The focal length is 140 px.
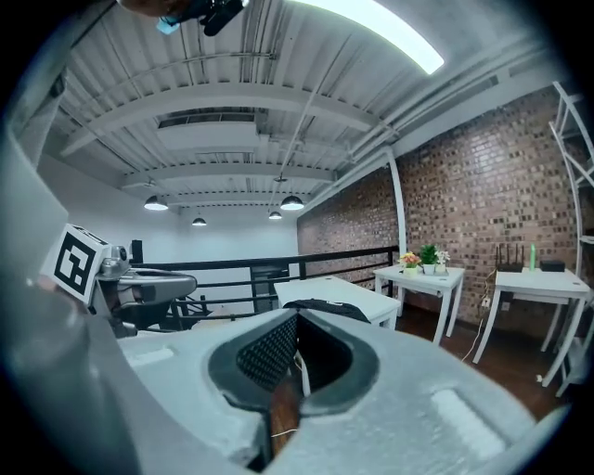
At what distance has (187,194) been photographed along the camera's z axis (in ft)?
13.219

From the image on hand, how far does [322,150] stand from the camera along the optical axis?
2394mm

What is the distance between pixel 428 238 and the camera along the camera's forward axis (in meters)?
1.459

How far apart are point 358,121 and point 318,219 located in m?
3.419

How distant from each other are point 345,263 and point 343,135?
9.018 feet

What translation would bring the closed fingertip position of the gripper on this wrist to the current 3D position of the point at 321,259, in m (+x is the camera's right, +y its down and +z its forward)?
(0.259, 0.180, 1.426)

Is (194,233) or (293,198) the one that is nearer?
(293,198)

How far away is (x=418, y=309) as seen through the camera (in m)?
1.538

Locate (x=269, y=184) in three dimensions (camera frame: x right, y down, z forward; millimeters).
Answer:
(-919, -1704, 4198)

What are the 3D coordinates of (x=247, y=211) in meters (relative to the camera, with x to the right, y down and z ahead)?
(-2.336, -1.237, 6.088)

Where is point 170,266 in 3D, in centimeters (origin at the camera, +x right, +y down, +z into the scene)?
(-124.7, 27.6, 106.6)

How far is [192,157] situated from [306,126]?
236.4 cm

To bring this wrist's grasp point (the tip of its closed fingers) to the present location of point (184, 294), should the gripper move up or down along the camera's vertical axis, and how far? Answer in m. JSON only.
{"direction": "down", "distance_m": 0.021}

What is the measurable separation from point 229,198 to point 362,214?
420.6cm

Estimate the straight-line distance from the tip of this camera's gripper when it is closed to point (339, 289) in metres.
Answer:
0.969

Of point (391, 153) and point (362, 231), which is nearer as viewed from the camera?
point (391, 153)

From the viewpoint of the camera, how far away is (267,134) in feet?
6.205

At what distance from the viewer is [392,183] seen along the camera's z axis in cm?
196.2

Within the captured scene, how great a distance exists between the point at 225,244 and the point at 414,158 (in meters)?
6.578

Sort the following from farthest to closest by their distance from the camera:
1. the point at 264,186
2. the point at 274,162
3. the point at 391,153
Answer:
the point at 264,186 > the point at 274,162 > the point at 391,153

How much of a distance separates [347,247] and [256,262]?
2.485 metres

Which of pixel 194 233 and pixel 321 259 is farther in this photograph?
pixel 194 233

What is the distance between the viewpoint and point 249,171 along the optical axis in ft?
9.386

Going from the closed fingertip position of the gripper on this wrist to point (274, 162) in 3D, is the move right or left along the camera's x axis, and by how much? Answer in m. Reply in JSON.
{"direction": "left", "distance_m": 0.563}

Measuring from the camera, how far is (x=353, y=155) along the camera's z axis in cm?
228.6

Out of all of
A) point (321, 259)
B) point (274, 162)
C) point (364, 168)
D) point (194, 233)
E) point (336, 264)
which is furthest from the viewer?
point (194, 233)

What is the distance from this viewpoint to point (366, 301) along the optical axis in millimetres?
727
